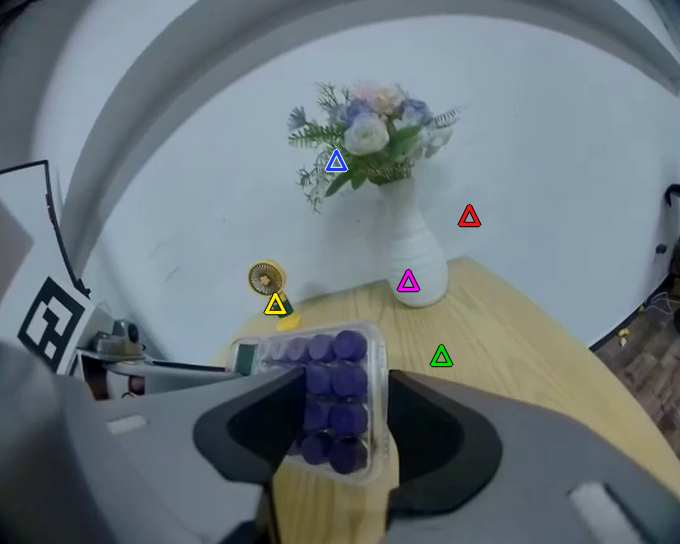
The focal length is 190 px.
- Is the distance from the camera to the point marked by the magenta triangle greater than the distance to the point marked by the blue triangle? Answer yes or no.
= Yes
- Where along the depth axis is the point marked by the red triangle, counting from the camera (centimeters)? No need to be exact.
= 37
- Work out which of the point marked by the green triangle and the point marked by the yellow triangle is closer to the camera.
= point marked by the green triangle
